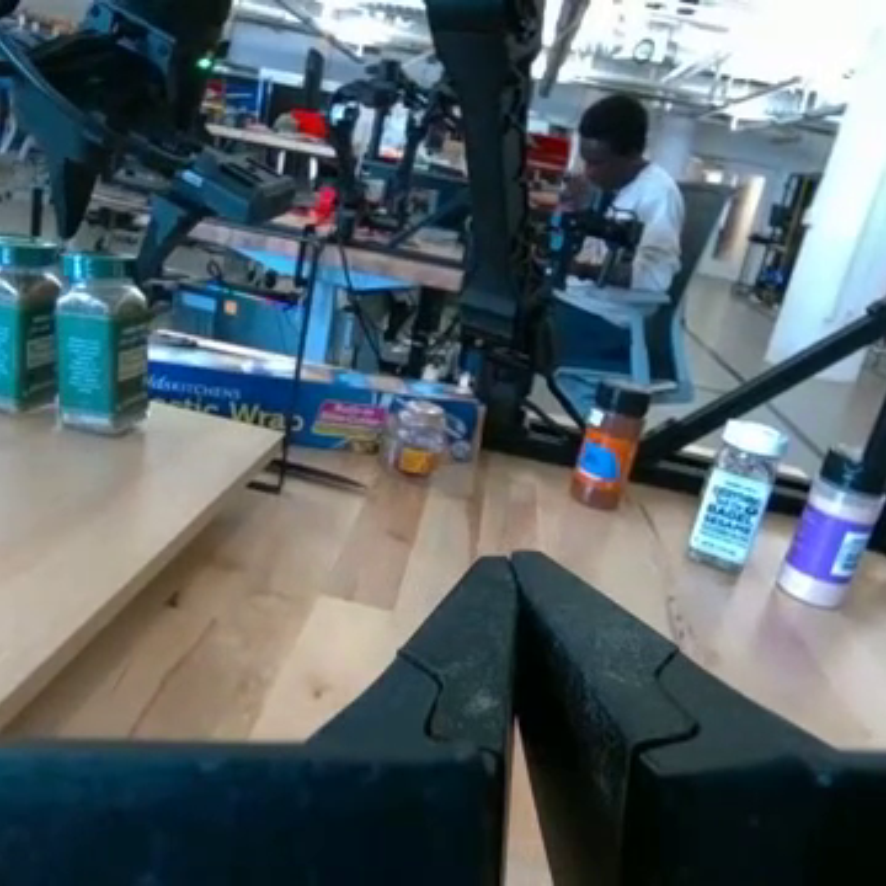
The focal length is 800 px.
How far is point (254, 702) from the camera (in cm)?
36.4
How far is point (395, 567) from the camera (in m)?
0.51
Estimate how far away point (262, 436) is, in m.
0.56
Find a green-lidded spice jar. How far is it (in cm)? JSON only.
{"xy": [104, 308], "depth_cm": 46.7}
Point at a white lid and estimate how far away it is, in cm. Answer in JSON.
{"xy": [754, 439], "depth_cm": 58.0}
